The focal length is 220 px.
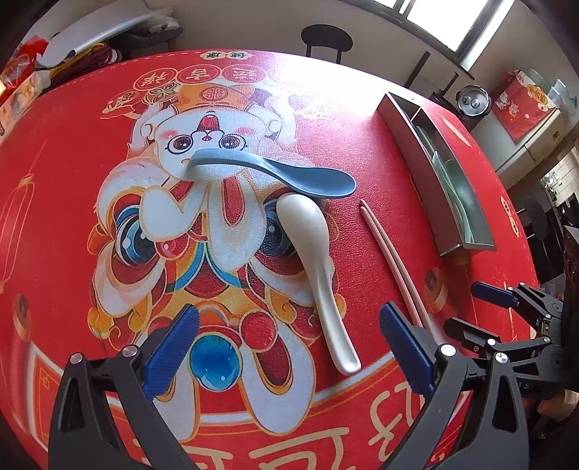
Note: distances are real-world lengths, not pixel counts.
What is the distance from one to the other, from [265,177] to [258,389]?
0.170 m

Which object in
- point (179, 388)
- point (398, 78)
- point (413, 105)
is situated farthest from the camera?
point (398, 78)

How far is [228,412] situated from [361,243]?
170 mm

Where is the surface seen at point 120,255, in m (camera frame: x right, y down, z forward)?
(-0.127, 0.011, 0.135)

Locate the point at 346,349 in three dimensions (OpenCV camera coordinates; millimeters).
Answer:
(40, 74, 136)

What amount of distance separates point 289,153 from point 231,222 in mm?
98

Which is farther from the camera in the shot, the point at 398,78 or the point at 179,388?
the point at 398,78

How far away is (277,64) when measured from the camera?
313 mm

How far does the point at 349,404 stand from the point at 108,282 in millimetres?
202

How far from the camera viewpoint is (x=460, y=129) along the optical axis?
45.0 centimetres

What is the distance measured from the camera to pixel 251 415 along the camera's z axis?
0.371 feet

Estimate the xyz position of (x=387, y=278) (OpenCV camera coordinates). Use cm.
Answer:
(8.7, 3.3, 18.0)

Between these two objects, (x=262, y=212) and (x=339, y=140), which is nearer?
(x=262, y=212)

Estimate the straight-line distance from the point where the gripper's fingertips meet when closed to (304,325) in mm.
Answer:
33

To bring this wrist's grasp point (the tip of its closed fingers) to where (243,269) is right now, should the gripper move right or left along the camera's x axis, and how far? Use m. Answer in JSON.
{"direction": "left", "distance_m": 0.031}

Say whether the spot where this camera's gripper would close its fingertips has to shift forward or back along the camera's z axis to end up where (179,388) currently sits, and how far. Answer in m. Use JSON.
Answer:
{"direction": "back", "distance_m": 0.021}

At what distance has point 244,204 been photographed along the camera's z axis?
0.177 metres

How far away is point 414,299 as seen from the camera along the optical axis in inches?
6.95

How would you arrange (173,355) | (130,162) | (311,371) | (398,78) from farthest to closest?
(398,78)
(130,162)
(311,371)
(173,355)

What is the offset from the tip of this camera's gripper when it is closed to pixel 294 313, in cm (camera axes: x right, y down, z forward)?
(0.5, 1.6, 2.0)

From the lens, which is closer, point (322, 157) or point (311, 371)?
point (311, 371)

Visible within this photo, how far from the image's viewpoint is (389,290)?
0.175m

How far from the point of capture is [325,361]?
140 millimetres

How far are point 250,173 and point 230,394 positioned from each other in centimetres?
17.7

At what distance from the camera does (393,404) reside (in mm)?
132

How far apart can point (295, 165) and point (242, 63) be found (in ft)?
0.871

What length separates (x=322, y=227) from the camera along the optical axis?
0.545 ft
